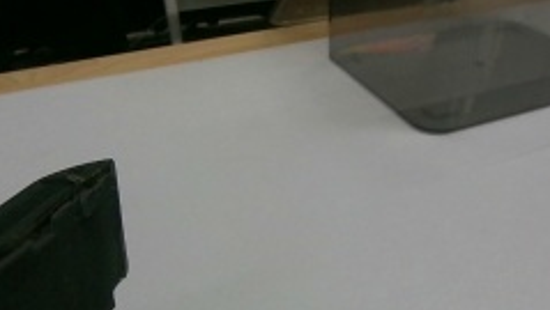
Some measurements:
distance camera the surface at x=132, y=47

178.2 centimetres

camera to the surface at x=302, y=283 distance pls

23.4 centimetres

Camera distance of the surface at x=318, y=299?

22.6 centimetres

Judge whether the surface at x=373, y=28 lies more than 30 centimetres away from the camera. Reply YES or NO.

YES

